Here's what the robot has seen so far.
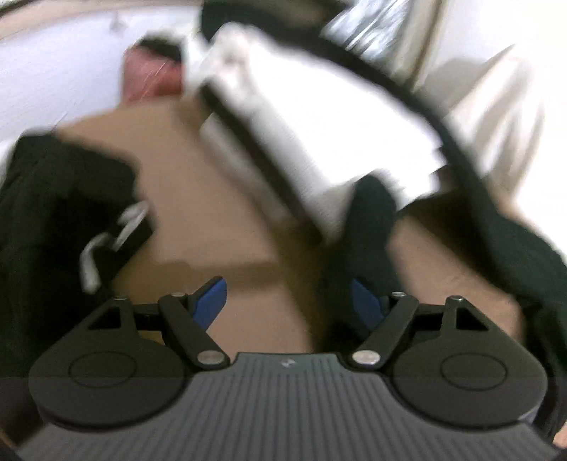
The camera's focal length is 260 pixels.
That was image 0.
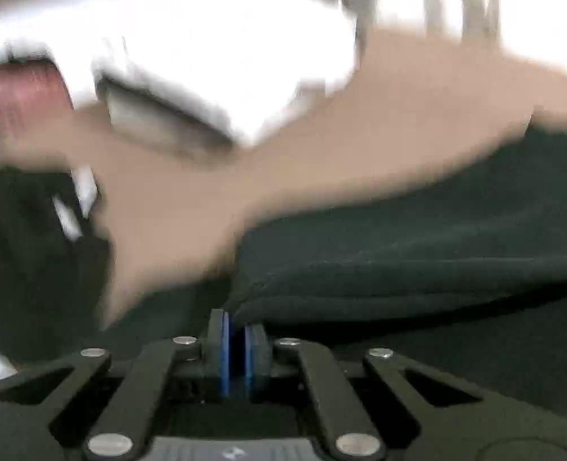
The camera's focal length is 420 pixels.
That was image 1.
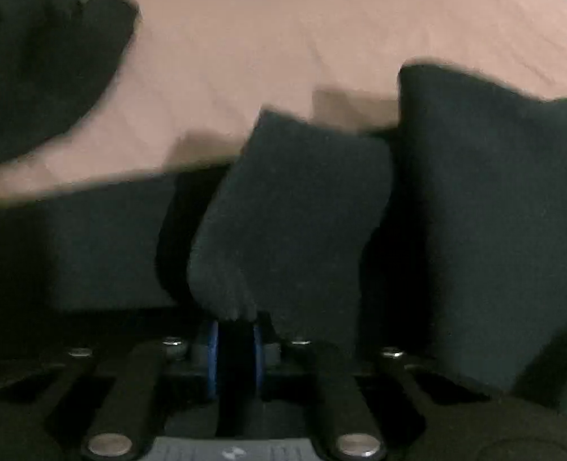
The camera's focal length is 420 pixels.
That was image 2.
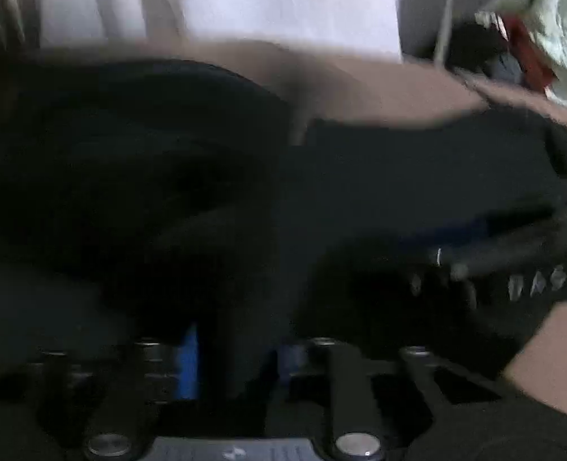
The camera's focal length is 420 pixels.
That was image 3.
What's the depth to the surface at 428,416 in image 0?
That's 40 millimetres.

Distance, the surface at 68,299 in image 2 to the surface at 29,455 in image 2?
About 109 millimetres apart.

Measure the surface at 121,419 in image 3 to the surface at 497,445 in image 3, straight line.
roughly 69 millimetres

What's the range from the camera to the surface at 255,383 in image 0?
The depth is 54 millimetres.

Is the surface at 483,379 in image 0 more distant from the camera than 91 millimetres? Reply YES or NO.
NO

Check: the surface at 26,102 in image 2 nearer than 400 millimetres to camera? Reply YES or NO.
YES

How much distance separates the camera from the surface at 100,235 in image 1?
356 millimetres from the camera.

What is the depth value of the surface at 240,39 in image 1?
I'd estimate 461 millimetres.

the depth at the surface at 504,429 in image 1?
About 66 millimetres from the camera.

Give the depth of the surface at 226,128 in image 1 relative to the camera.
447 millimetres from the camera.

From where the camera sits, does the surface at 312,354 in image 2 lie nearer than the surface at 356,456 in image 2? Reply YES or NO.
NO

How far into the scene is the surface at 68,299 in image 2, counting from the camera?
152 millimetres, roughly.

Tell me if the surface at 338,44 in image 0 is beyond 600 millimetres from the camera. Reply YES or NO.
NO

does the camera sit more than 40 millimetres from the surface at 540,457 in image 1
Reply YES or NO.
YES

